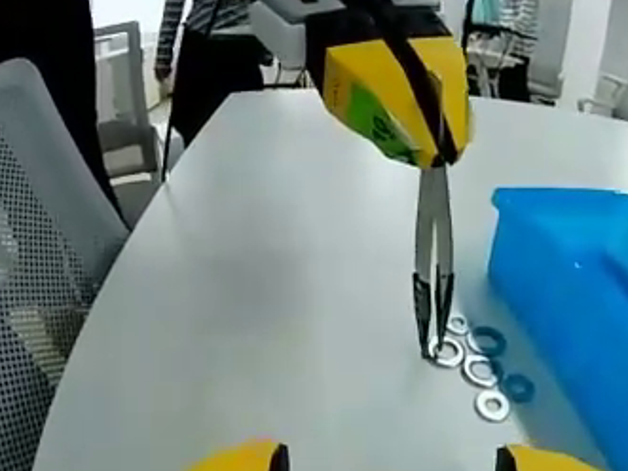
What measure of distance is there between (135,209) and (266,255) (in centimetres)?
96.7

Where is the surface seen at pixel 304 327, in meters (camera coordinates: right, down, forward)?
(-0.005, 0.045, 0.192)

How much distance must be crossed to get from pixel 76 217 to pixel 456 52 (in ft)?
0.83

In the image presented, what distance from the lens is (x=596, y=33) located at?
112.06 inches

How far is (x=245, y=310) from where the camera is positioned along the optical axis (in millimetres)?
204

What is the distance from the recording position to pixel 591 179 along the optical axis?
365 millimetres

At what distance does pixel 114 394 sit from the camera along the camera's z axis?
157 mm

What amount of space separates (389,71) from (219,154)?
0.32 m

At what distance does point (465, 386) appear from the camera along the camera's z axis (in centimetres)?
15.4

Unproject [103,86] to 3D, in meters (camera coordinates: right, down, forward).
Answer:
(-0.662, -0.455, 1.047)

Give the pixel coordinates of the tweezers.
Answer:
(431,261)

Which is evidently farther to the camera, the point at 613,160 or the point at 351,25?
the point at 613,160

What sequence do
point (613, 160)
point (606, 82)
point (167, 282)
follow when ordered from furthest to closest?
point (606, 82)
point (613, 160)
point (167, 282)

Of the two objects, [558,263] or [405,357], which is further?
[405,357]

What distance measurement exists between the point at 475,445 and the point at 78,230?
0.27 m

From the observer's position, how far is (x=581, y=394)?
13.2 cm

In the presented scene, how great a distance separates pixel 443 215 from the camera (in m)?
0.13

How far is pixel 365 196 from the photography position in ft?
1.03
